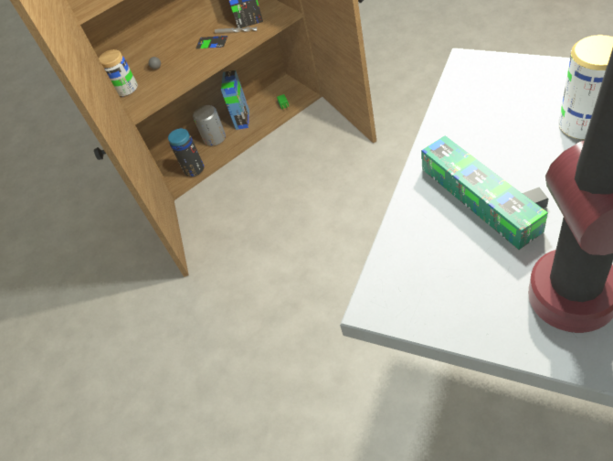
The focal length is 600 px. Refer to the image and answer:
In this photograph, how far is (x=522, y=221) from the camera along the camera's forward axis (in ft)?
2.298

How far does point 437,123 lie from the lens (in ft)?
2.895

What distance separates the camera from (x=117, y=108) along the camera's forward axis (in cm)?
148.2

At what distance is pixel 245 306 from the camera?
154.3 centimetres

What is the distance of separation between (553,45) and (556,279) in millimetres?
1557

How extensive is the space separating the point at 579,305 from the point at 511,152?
0.887ft

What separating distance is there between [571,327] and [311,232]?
1055mm

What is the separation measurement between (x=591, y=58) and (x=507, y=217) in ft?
0.725

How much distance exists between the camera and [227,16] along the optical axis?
1.823 meters

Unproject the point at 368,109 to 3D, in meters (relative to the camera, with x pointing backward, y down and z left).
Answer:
(-1.714, -0.342, -0.176)

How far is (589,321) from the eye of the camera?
2.034ft

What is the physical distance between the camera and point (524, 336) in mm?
653

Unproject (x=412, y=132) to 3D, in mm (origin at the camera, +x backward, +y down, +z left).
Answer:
(-1818, -295, -319)

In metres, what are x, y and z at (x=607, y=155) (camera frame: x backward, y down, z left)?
(-0.472, -0.059, -0.237)

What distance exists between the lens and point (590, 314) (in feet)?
2.024

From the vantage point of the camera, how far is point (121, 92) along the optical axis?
1.656 metres
